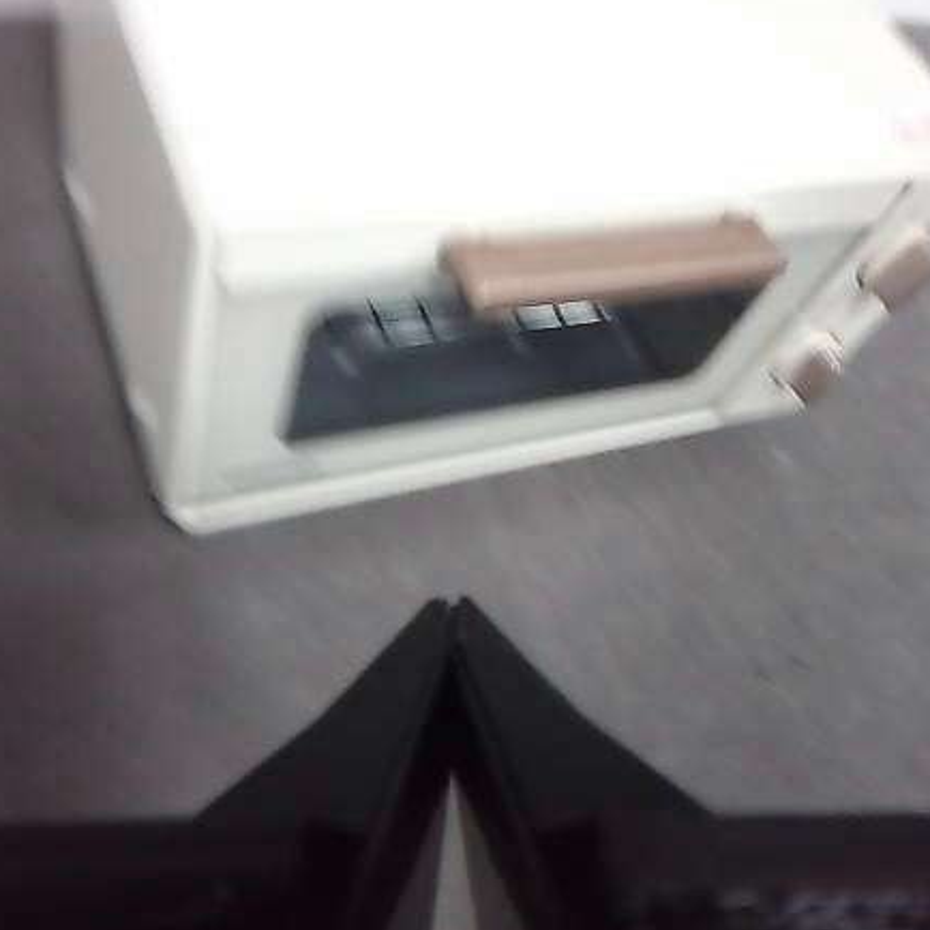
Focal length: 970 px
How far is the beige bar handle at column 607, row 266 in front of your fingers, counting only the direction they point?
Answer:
Approximately 23.7 cm.
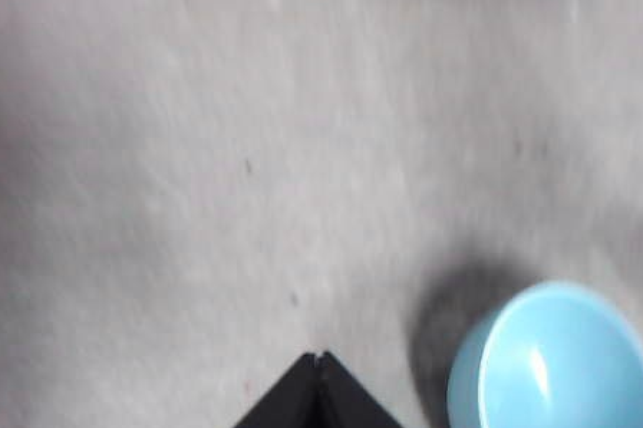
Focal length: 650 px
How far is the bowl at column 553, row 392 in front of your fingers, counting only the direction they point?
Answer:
Approximately 21.7 cm.
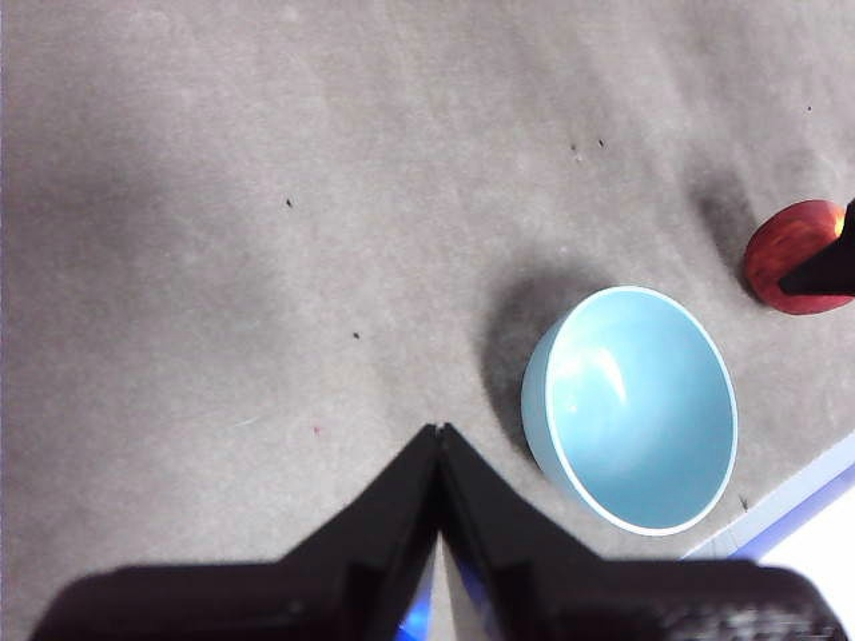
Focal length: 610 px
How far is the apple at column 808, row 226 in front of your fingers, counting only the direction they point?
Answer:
Approximately 27.2 cm.
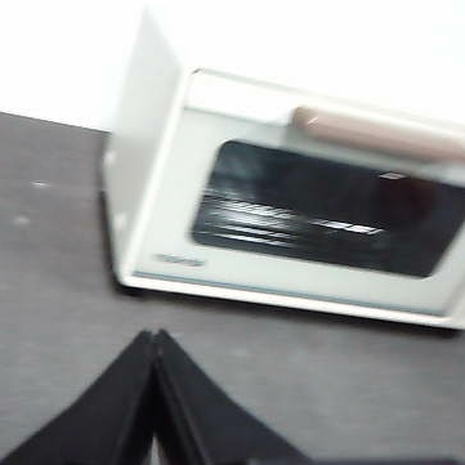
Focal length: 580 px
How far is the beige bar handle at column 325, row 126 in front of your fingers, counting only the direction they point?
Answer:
Approximately 27.8 cm.
